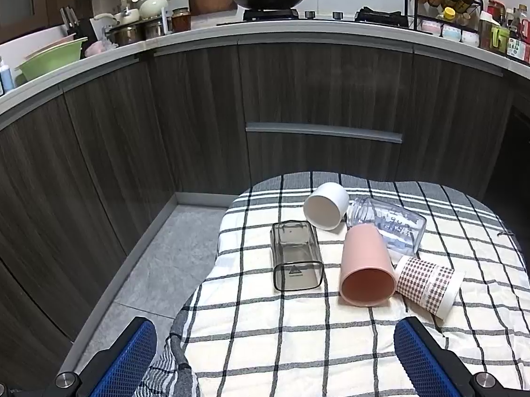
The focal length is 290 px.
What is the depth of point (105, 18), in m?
1.01
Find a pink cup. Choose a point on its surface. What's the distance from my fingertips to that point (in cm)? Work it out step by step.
Where the fingertips would meet: at (274, 313), depth: about 13.1 cm
Pink cup: at (366, 282), depth: about 38.8 cm
Forward = object depth - fingertip depth = 38.8 - 13.1 = 25.7 cm
Right of the fingertips: about 12.7 cm
Down from the fingertips: about 2.8 cm
Total distance = sqrt(forward^2 + right^2 + down^2) = sqrt(25.7^2 + 12.7^2 + 2.8^2) = 28.8 cm
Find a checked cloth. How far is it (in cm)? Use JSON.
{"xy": [300, 384], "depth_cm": 30.1}
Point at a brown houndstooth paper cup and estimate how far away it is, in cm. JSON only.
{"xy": [428, 284], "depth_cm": 33.4}
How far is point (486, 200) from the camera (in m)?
0.95
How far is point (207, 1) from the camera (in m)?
1.13
